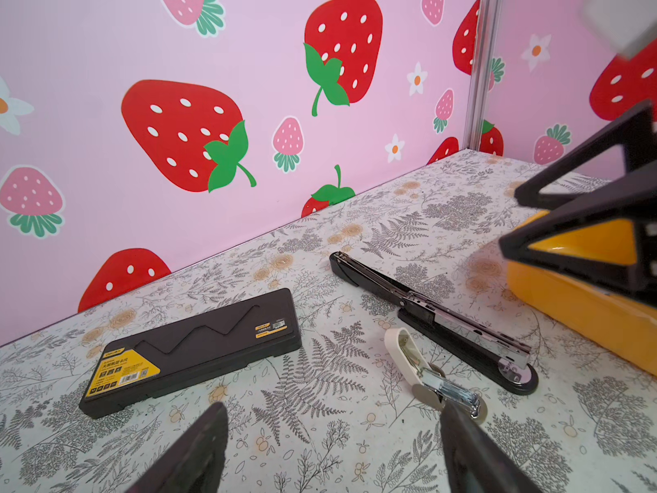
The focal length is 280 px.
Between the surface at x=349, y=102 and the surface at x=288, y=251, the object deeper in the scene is the surface at x=349, y=102.
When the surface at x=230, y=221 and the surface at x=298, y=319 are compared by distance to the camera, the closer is the surface at x=298, y=319.
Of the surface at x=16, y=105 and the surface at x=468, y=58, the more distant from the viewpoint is the surface at x=468, y=58.
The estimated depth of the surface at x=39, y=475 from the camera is 27.2cm.
